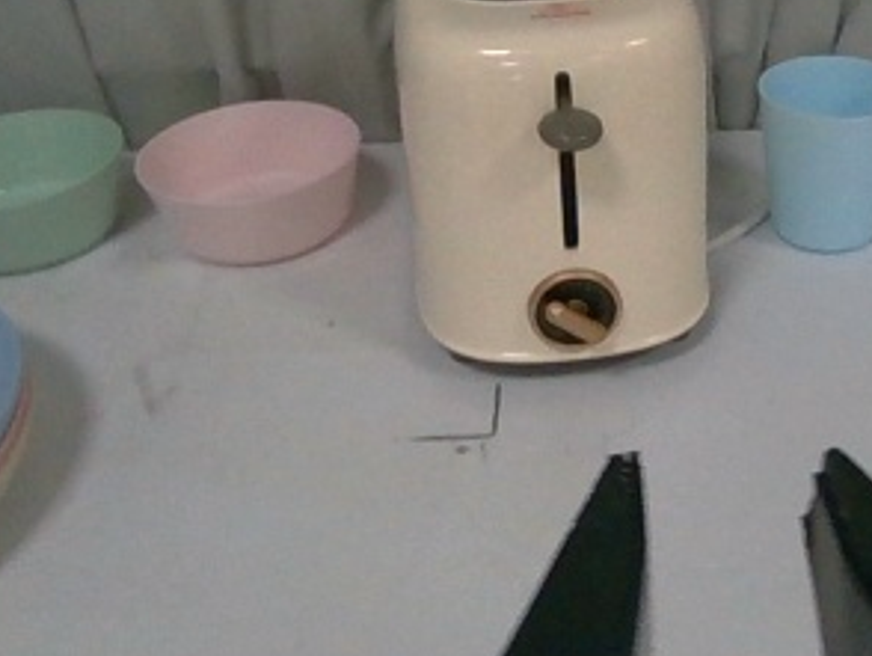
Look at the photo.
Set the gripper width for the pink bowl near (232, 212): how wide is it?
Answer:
Something like 0.114 m.
